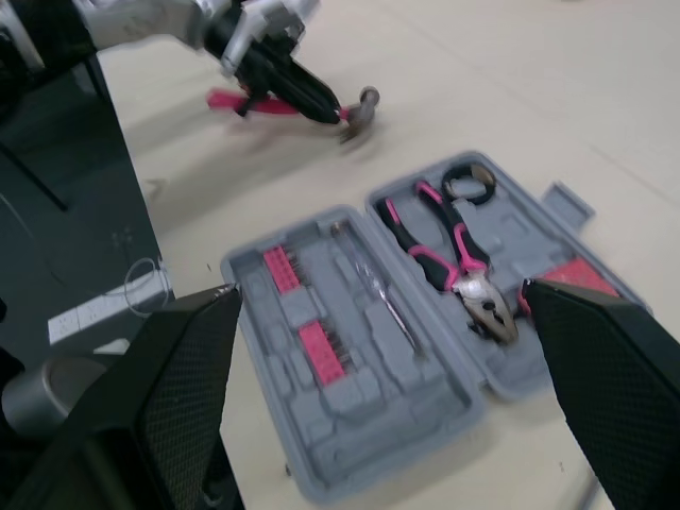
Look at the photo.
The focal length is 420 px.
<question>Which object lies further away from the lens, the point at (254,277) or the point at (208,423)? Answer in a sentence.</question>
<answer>That's the point at (254,277).</answer>
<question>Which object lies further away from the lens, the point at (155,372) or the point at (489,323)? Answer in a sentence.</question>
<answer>That's the point at (489,323).</answer>
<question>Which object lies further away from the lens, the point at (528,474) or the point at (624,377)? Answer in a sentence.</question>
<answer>That's the point at (528,474).</answer>
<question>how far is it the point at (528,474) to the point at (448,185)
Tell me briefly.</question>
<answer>Somewhere around 22.8 centimeters.</answer>
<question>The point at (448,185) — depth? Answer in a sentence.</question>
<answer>It's roughly 36.6 centimeters from the lens.</answer>
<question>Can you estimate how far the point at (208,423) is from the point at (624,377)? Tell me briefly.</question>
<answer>Close to 7.3 centimeters.</answer>
